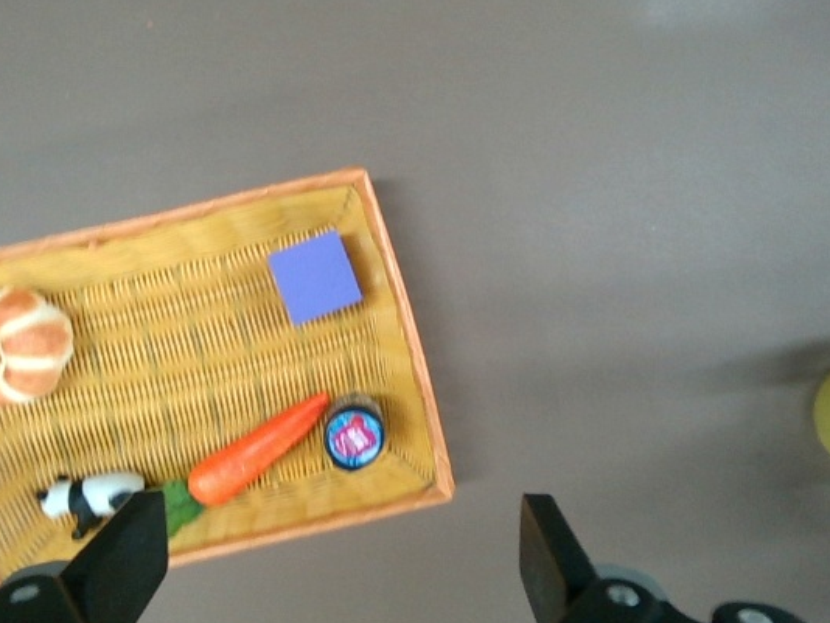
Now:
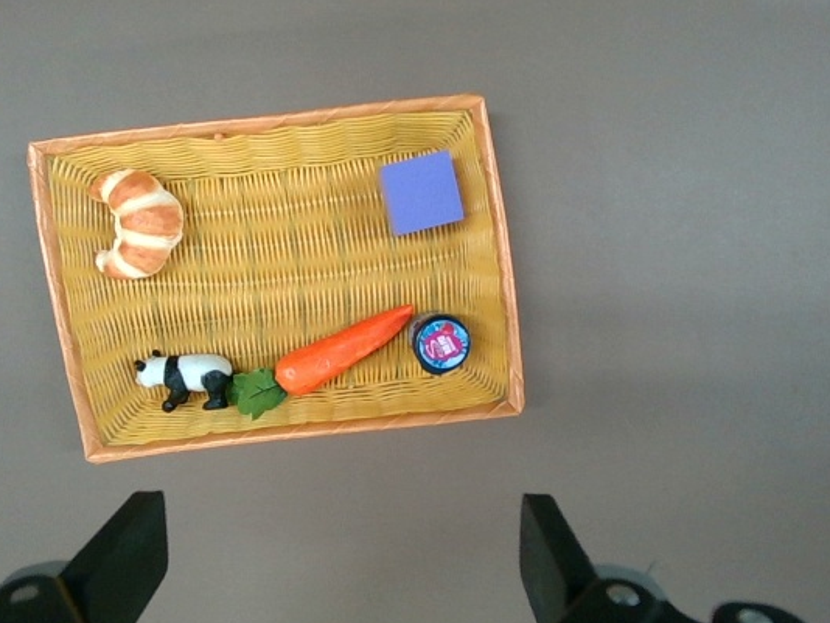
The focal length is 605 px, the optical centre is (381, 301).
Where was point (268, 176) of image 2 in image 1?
[159, 273]
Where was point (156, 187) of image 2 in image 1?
[37, 303]
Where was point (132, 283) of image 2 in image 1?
[28, 405]
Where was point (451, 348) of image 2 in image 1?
[364, 441]
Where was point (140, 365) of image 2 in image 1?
[42, 495]
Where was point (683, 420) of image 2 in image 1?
[635, 472]
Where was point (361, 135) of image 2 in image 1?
[247, 222]
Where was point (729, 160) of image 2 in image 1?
[642, 195]
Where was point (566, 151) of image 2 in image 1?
[471, 208]
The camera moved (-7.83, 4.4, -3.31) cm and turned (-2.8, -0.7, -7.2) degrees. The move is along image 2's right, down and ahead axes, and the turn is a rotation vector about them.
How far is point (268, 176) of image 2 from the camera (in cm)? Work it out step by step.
Same point in image 1: (159, 273)
Lens distortion: small
Corrected for the turn = (159, 273) rotated by (2.8, 0.7, 7.2) degrees = (173, 216)
Shift in x = 173 - 268 = -95 px
Pixels from centre = 173 - 381 = -208 px
Depth = (focal length * move right - pixels from centre * move ahead) / shift = (605 * (-7.83) - (-208) * (-3.31)) / (-95) = (-4737.15 - 688.48) / (-95) = -5425.63 / (-95) = 57.1 cm
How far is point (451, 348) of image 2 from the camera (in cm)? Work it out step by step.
Same point in image 1: (364, 441)
Lens distortion: small
Corrected for the turn = (364, 441) rotated by (2.8, 0.7, 7.2) degrees = (356, 407)
Shift in x = 356 - 451 = -95 px
Pixels from centre = 356 - 381 = -25 px
Depth = (focal length * move right - pixels from centre * move ahead) / shift = (605 * (-7.83) - (-25) * (-3.31)) / (-95) = (-4737.15 - 82.75) / (-95) = -4819.9 / (-95) = 50.7 cm
